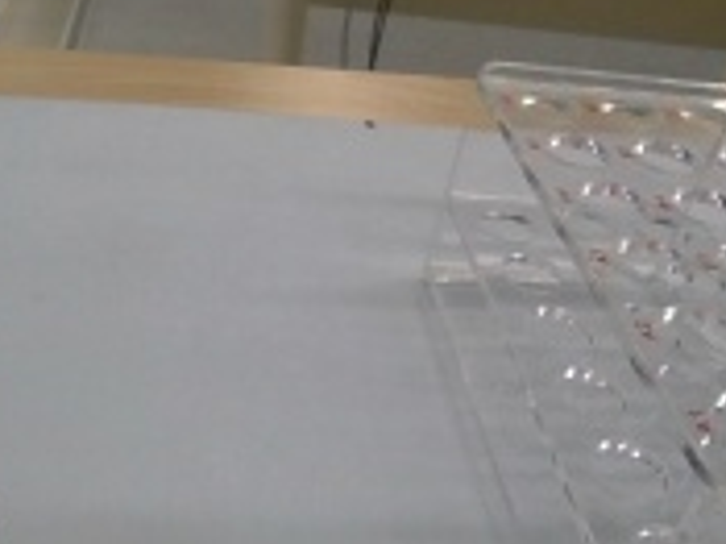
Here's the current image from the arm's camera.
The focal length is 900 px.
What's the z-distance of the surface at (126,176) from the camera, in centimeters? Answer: 32.3 cm
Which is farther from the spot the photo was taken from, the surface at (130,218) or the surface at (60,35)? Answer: The surface at (60,35)
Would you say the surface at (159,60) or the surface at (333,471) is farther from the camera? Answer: The surface at (159,60)
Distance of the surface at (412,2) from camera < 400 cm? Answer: Yep
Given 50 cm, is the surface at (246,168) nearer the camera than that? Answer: Yep
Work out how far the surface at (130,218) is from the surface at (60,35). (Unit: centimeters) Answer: 200.1 cm
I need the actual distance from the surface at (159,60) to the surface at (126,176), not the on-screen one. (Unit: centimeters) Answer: 15.5 cm
